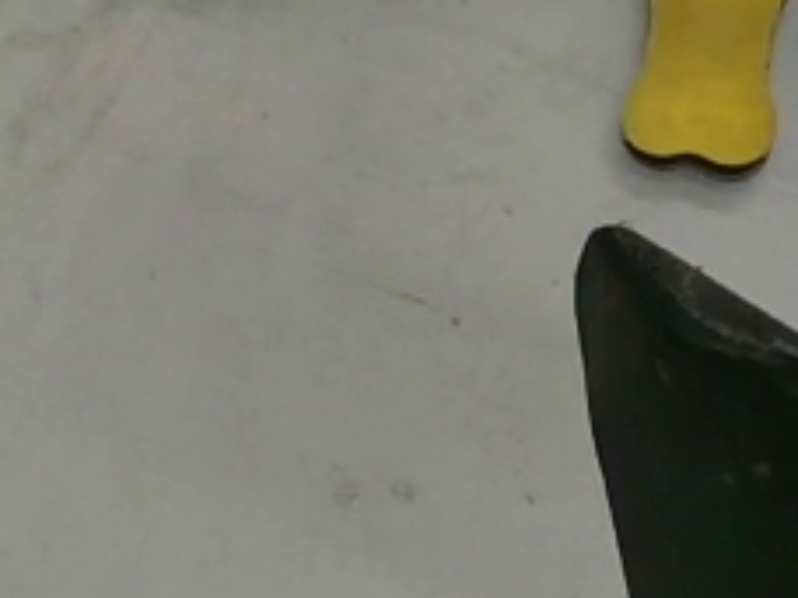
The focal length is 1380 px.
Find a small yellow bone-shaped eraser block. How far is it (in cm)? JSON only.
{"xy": [698, 106], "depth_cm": 37.2}
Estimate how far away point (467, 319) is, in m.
0.38
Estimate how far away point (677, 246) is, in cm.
37.8
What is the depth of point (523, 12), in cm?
41.3
